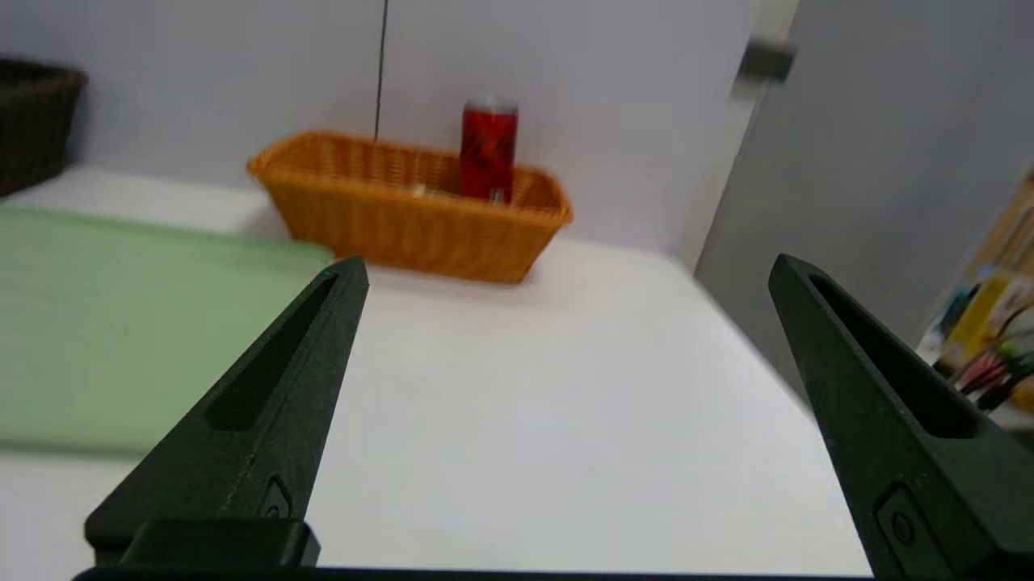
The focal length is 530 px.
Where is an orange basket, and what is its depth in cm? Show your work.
Location: (425, 239)
Endpoints: (261, 182), (555, 231)
Apparent span = sqrt((555 - 261)^2 + (231 - 182)^2) = 298 px
Actual span ≈ 25.3 cm
Depth = focal length * actual span / apparent span = 530 * 25.3 / 298 = 45.0 cm
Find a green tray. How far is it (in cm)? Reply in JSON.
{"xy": [138, 301], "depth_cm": 37.7}
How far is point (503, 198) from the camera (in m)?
0.544
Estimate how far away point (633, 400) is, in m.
0.389
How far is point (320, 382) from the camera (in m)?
0.090
